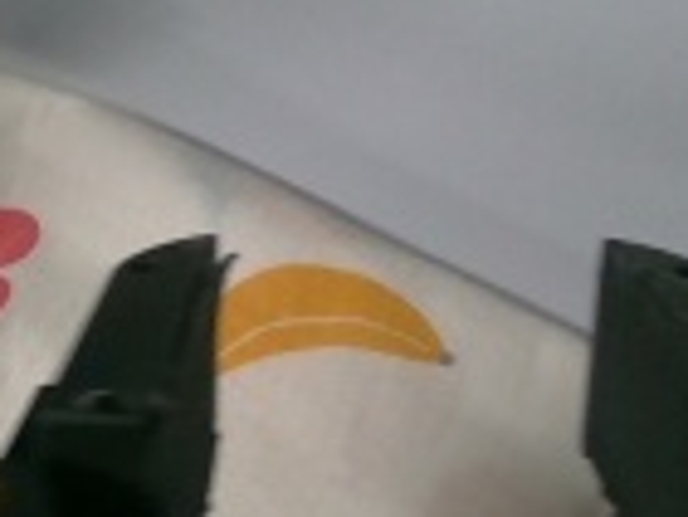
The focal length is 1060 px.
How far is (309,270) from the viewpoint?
0.159 meters

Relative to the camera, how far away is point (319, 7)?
21.9cm

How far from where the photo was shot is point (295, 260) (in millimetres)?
162

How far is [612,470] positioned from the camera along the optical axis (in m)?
0.097

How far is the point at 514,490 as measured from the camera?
5.22 inches

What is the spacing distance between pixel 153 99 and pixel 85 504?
161mm

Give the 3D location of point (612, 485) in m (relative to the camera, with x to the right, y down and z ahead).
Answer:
(0.024, 0.020, 0.097)

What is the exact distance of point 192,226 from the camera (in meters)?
0.173

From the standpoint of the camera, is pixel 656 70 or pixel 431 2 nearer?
pixel 656 70

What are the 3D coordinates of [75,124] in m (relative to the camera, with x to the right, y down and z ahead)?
(-0.049, -0.024, 0.190)

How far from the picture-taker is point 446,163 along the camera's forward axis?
0.184 m

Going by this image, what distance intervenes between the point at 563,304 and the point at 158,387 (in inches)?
3.80

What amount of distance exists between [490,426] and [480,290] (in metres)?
0.022

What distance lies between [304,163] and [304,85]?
0.066ft

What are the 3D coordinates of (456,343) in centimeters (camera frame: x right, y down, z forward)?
(1.5, 1.2, 14.6)

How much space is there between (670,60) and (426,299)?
0.210ft

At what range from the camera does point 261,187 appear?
175mm

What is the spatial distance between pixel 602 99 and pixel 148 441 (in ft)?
0.420

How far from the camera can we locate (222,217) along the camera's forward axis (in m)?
0.172
